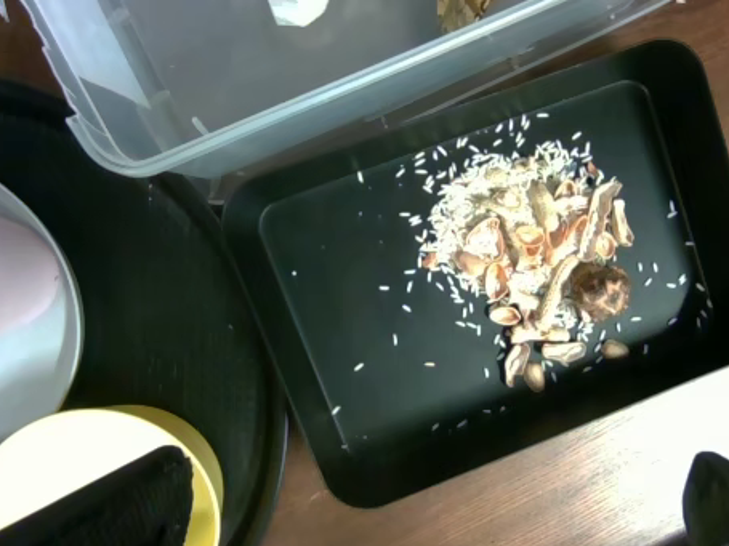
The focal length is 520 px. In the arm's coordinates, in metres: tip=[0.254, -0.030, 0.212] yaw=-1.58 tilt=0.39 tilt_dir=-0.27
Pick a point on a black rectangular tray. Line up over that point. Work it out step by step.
Black rectangular tray: pixel (426, 421)
Spot straight below the gripper: (396, 326)
Error right in the picture ≈ 0.020 m
Error up in the picture ≈ -0.060 m
Picture right, in the arm's axes = (cos(yaw), sin(yaw)) = (cos(-1.58), sin(-1.58)) = (-0.009, -1.000)
Picture up, in the arm's axes = (-sin(yaw), cos(yaw)) = (1.000, -0.009)
Move = error right × picture right + error up × picture up = 0.020 × (-0.009, -1.000) + (-0.060) × (1.000, -0.009) = (-0.060, -0.019) m
Goal = tip + move = (0.254, -0.030) + (-0.060, -0.019) = (0.194, -0.049) m
Distance to move = √((-0.060)² + (-0.019)²) = 0.063 m
Lined up already (within 0.02 m)? 0.063 ≥ 0.02, so no
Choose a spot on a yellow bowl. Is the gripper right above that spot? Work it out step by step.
Yellow bowl: pixel (77, 445)
Spot straight below the gripper: (396, 326)
Error right in the picture ≈ -0.160 m
Error up in the picture ≈ -0.055 m
Picture right, in the arm's axes = (cos(yaw), sin(yaw)) = (cos(-1.58), sin(-1.58)) = (-0.009, -1.000)
Picture up, in the arm's axes = (-sin(yaw), cos(yaw)) = (1.000, -0.009)
Move = error right × picture right + error up × picture up = -0.160 × (-0.009, -1.000) + (-0.055) × (1.000, -0.009) = (-0.054, 0.160) m
Goal = tip + move = (0.254, -0.030) + (-0.054, 0.160) = (0.200, 0.130) m
Distance to move = √((-0.054)² + 0.160²) = 0.169 m
Lined up (within 0.02 m)? 0.169 ≥ 0.02, so no
